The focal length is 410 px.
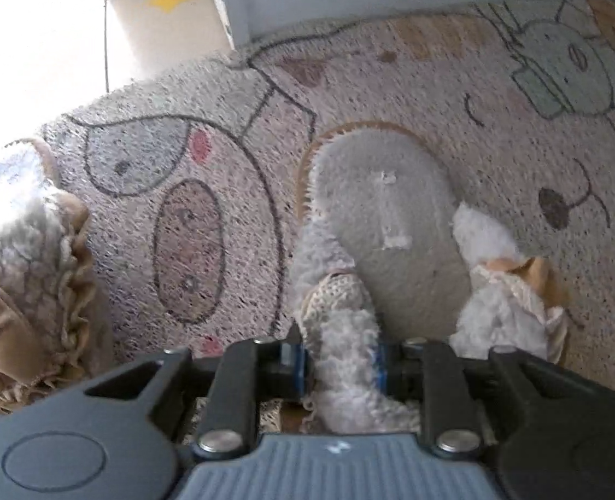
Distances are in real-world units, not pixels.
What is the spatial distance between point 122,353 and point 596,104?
0.372 metres

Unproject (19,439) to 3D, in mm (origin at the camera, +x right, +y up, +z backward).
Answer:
(-53, -35, -54)

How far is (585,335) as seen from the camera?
0.654 feet

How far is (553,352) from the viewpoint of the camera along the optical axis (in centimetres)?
12.0

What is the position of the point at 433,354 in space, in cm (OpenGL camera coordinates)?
(3.0, -2.5, -9.2)

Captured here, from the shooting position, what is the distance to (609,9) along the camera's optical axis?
28.1 centimetres

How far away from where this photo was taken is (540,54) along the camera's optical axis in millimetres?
258

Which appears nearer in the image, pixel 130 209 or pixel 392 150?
pixel 392 150

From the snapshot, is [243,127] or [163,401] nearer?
[163,401]

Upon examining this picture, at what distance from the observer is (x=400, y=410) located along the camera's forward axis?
0.104 metres

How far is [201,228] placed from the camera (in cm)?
22.4

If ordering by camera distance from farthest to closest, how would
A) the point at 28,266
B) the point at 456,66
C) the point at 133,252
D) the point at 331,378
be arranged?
the point at 456,66, the point at 133,252, the point at 28,266, the point at 331,378

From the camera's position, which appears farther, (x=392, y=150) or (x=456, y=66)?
(x=456, y=66)

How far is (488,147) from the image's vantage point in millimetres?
234

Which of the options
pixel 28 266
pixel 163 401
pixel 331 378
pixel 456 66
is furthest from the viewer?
pixel 456 66

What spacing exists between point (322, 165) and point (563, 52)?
0.248 metres

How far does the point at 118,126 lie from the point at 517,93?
0.279 meters

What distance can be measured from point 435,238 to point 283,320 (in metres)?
0.088

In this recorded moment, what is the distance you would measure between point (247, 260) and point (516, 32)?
274 millimetres

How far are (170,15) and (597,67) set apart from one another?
0.367 metres

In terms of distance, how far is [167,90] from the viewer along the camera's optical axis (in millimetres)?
252

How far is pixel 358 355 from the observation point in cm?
12.0

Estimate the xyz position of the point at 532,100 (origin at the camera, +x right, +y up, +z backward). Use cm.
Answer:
(16.0, 10.6, -24.5)
